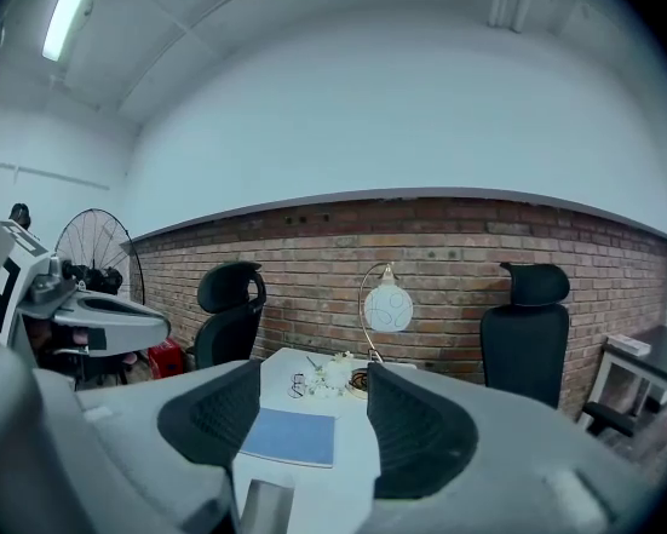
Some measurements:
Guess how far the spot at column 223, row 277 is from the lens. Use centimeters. It's about 51.3 cm away.
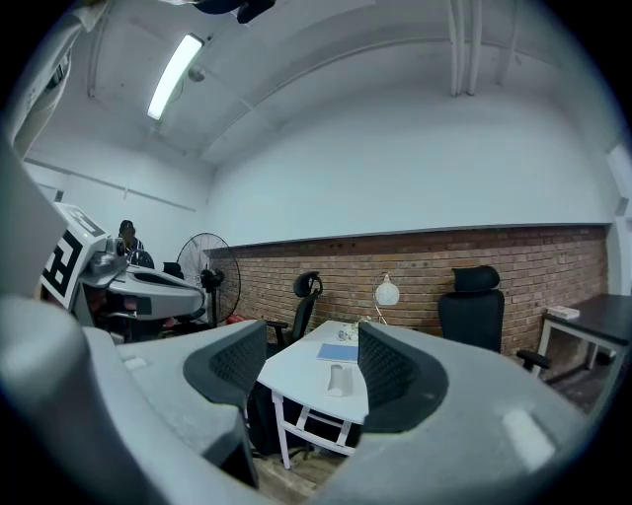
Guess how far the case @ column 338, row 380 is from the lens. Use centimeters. It's about 43.5 cm away.
